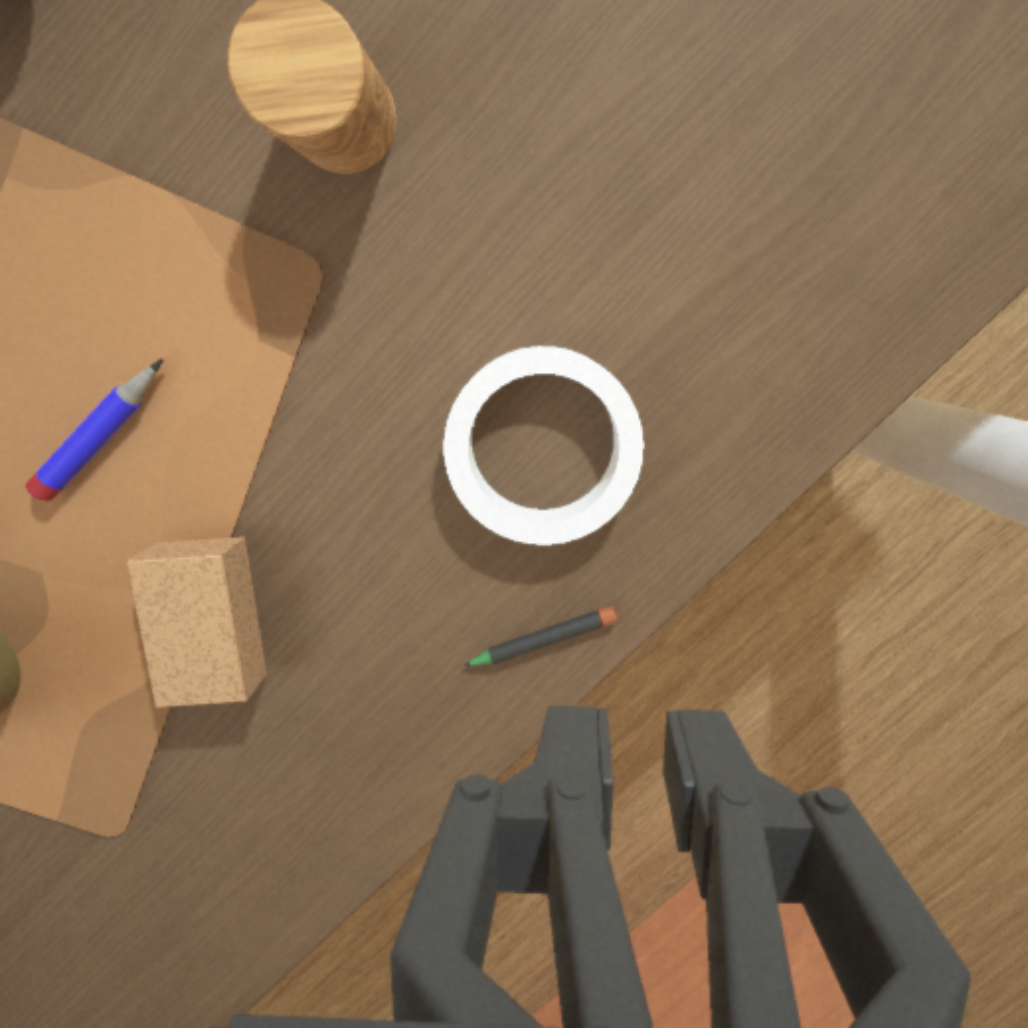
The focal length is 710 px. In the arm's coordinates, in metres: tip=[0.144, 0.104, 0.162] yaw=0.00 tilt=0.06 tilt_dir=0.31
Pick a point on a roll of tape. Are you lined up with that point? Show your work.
Roll of tape: at (568, 514)
Going straight down, the gripper lands at: (566, 470)
Offset right in the picture: about 0.000 m
Offset up in the picture: about -0.020 m
Picture right, in the arm's axes = (cos(yaw), sin(yaw)) = (cos(0.00), sin(0.00)) = (1.000, 0.000)
Picture up, in the arm's axes = (-sin(yaw), cos(yaw)) = (0.000, 1.000)
Move = offset right * picture right + offset up * picture up = 0.000 * (1.000, 0.000) + (-0.020) * (0.000, 1.000) = (0.000, -0.020) m
Goal = tip + move = (0.144, 0.104) + (0.000, -0.020) = (0.144, 0.084) m
Distance to move = sqrt(0.000^2 + (-0.020)^2) = 0.02000 m
Lined up (within 0.02 m)? 0.02000 >= 0.02, so no
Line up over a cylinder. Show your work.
Cylinder: at (311, 82)
Going straight down, the gripper lands at: (566, 470)
Offset right in the picture: about -0.107 m
Offset up in the picture: about 0.166 m
Picture right, in the arm's axes = (cos(yaw), sin(yaw)) = (cos(0.00), sin(0.00)) = (1.000, 0.000)
Picture up, in the arm's axes = (-sin(yaw), cos(yaw)) = (0.000, 1.000)
Move = offset right * picture right + offset up * picture up = -0.107 * (1.000, 0.000) + 0.166 * (0.000, 1.000) = (-0.107, 0.166) m
Goal = tip + move = (0.144, 0.104) + (-0.107, 0.166) = (0.037, 0.270) m
Distance to move = sqrt((-0.107)^2 + 0.166^2) = 0.197 m
Already lined up (within 0.02 m)? 0.197 >= 0.02, so no
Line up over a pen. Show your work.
Pen: at (546, 637)
Going straight down, the gripper lands at: (566, 470)
Offset right in the picture: about -0.009 m
Offset up in the picture: about -0.093 m
Picture right, in the arm's axes = (cos(yaw), sin(yaw)) = (cos(0.00), sin(0.00)) = (1.000, 0.000)
Picture up, in the arm's axes = (-sin(yaw), cos(yaw)) = (0.000, 1.000)
Move = offset right * picture right + offset up * picture up = -0.009 * (1.000, 0.000) + (-0.093) * (0.000, 1.000) = (-0.009, -0.093) m
Goal = tip + move = (0.144, 0.104) + (-0.009, -0.093) = (0.135, 0.011) m
Distance to move = sqrt((-0.009)^2 + (-0.093)^2) = 0.093 m
Already lined up (within 0.02 m)? 0.093 >= 0.02, so no
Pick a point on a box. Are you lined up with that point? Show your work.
Box: at (198, 621)
Going straight down, the gripper lands at: (566, 470)
Offset right in the picture: about -0.186 m
Offset up in the picture: about -0.074 m
Picture right, in the arm's axes = (cos(yaw), sin(yaw)) = (cos(0.00), sin(0.00)) = (1.000, 0.000)
Picture up, in the arm's axes = (-sin(yaw), cos(yaw)) = (0.000, 1.000)
Move = offset right * picture right + offset up * picture up = -0.186 * (1.000, 0.000) + (-0.074) * (0.000, 1.000) = (-0.186, -0.074) m
Goal = tip + move = (0.144, 0.104) + (-0.186, -0.074) = (-0.042, 0.030) m
Distance to move = sqrt((-0.186)^2 + (-0.074)^2) = 0.200 m
Lined up (within 0.02 m)? 0.200 >= 0.02, so no
